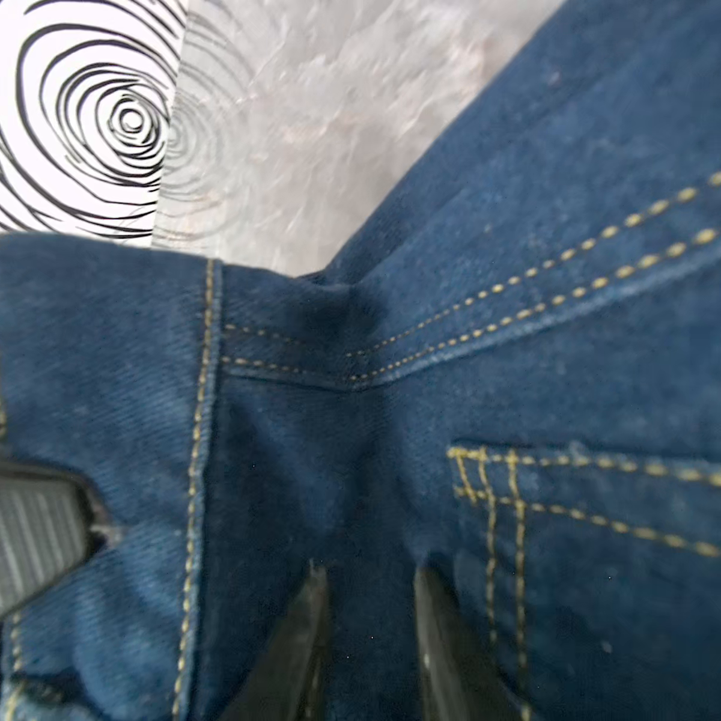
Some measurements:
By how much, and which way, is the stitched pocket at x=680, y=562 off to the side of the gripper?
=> 4.1 cm to the right.
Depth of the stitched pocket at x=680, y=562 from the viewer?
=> 5.4 cm.
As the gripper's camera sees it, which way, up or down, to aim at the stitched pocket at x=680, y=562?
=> Up.
